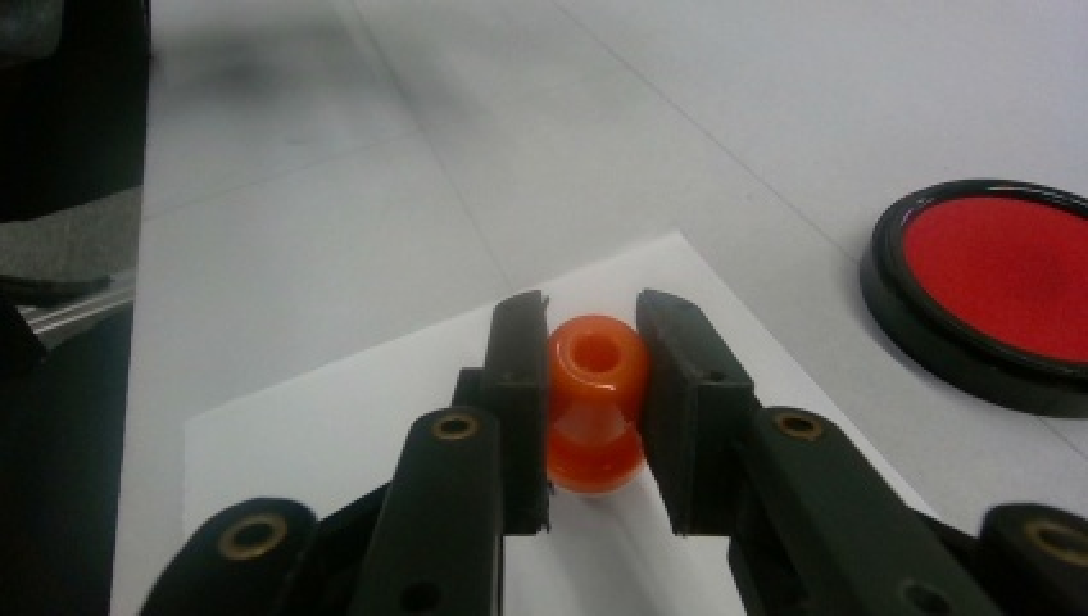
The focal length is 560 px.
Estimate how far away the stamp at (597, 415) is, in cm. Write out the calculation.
Actual size ~ 3.0 cm
Opposite edges: (595, 492), (600, 315)
Size in the image = sqrt((600 - 595)**2 + (492 - 315)**2) = 177 px
Depth = focal length * actual size / size in the image = 560 * 3.0 / 177 = 9.5 cm
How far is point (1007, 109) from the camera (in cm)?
19.7
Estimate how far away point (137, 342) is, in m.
0.162
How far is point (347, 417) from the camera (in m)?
0.141
